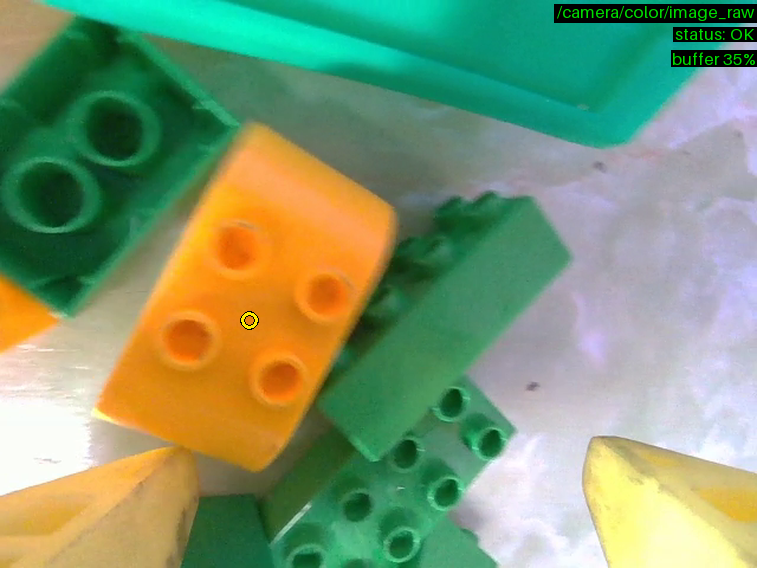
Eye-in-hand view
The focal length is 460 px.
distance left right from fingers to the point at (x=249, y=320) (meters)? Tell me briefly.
From here, 0.024 meters to the left.
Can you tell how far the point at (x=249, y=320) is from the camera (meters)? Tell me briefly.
Its depth is about 0.076 meters.
